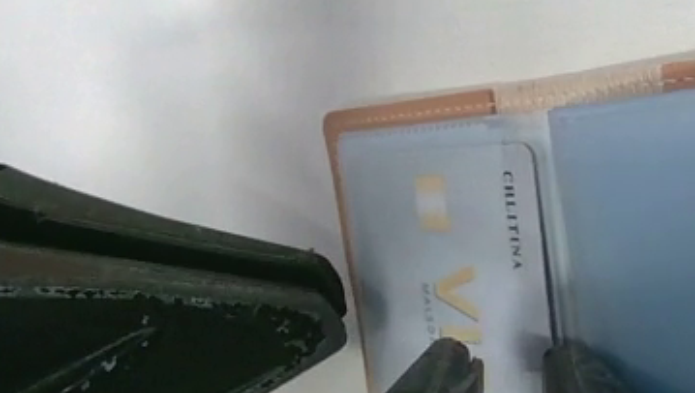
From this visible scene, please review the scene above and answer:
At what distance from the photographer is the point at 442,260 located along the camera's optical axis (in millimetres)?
167

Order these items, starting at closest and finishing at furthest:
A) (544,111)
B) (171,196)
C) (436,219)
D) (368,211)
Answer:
(544,111), (436,219), (368,211), (171,196)

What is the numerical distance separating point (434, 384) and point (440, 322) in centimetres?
5.6

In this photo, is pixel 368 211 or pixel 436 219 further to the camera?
pixel 368 211

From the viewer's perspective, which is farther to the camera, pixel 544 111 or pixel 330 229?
pixel 330 229

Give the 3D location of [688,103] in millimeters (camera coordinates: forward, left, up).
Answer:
(108, -46, 13)

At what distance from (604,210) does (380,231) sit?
0.233 ft

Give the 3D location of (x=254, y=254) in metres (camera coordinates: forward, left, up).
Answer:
(0.189, 0.019, -0.013)

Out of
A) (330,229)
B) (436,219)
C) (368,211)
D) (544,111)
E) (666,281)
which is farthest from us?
(330,229)

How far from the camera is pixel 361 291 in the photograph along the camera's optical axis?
200 mm

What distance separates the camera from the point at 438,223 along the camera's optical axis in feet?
0.548

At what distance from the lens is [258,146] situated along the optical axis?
0.828ft

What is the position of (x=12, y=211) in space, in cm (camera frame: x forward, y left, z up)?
(18.7, 6.6, -0.4)

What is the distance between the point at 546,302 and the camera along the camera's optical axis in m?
0.141

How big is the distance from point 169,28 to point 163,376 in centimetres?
15.2

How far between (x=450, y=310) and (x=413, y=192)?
2.5 cm

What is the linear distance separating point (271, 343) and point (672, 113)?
0.099 metres

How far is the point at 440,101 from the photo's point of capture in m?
0.170

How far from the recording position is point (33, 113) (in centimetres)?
49.4

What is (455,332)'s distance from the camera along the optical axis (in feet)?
0.549

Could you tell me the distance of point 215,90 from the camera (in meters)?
0.273

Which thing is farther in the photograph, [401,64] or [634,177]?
[401,64]

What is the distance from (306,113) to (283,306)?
6.5 cm
